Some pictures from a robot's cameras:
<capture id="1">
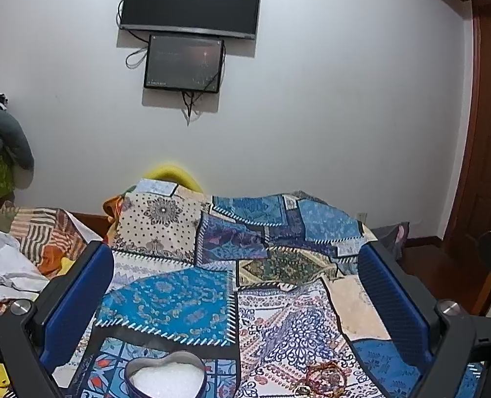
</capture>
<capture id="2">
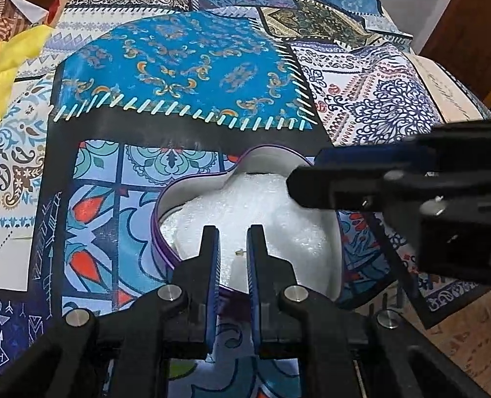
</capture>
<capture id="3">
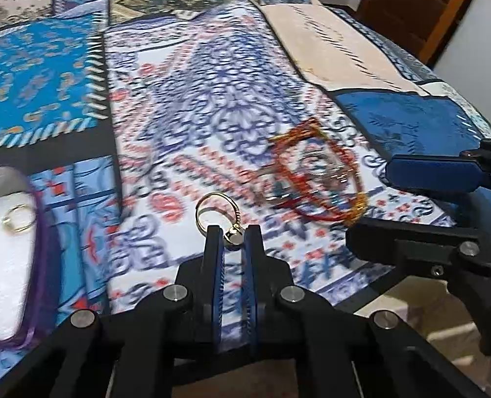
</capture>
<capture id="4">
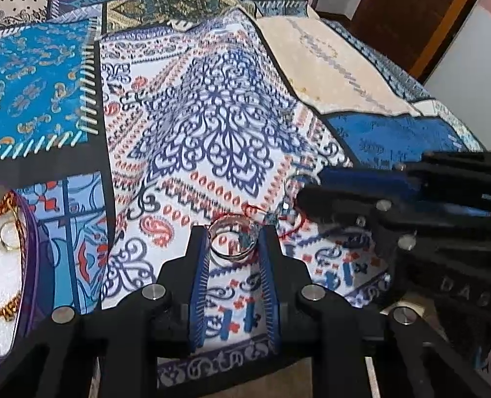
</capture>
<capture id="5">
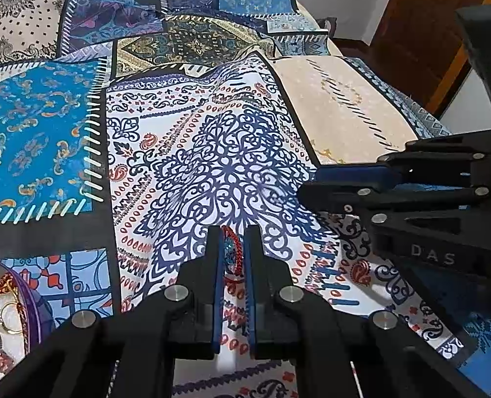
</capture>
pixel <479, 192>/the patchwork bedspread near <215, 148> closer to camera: pixel <479, 192>
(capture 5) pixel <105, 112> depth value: 0.23 metres
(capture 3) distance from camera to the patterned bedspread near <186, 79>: 0.20 metres
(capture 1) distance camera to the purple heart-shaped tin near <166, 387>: 0.30 metres
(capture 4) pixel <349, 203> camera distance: 0.14 metres
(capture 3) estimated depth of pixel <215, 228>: 0.12 metres
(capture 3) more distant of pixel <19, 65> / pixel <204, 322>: pixel <19, 65>
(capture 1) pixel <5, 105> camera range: 1.26 metres
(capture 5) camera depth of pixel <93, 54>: 0.33 metres
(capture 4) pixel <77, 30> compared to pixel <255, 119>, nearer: pixel <255, 119>
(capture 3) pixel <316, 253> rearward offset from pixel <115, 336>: 0.06 metres
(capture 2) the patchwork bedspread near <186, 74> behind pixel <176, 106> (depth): 0.03 metres
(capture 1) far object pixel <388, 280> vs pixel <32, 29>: pixel <32, 29>
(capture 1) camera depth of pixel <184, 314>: 0.47 metres
